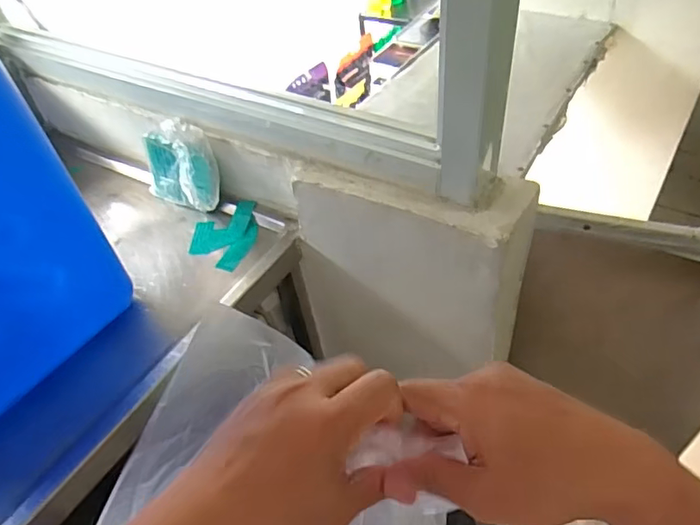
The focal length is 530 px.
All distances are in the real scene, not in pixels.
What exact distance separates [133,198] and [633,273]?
80.3 centimetres

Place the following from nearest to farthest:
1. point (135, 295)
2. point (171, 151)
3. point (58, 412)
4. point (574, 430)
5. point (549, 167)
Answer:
point (574, 430), point (58, 412), point (135, 295), point (171, 151), point (549, 167)

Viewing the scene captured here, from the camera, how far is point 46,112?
39.44 inches

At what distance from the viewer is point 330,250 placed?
0.75 m

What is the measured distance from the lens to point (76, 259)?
0.62m

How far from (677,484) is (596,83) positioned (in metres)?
1.19

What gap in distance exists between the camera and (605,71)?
46.48 inches

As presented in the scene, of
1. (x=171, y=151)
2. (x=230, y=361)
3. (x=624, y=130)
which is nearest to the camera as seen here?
(x=230, y=361)

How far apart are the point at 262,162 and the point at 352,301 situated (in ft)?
0.84

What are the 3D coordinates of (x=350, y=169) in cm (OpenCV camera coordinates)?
(0.1, -11.9, 67.9)

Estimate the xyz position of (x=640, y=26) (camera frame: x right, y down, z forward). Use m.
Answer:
(0.626, -0.510, 1.088)

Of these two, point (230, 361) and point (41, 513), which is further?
point (41, 513)

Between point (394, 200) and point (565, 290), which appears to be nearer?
point (394, 200)

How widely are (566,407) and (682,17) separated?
1127mm

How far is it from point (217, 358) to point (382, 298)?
1.405 feet

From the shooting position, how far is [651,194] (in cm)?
131.9

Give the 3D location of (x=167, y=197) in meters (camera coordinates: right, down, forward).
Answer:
(-0.291, -0.104, 0.870)

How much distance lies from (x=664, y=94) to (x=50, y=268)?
123.9 cm

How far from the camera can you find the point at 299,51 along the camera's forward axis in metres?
2.32

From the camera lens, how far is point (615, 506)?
0.768 ft

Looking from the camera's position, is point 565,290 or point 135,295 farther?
point 565,290

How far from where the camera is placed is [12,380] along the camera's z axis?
1.932ft

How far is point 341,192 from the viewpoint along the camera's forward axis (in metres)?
0.65
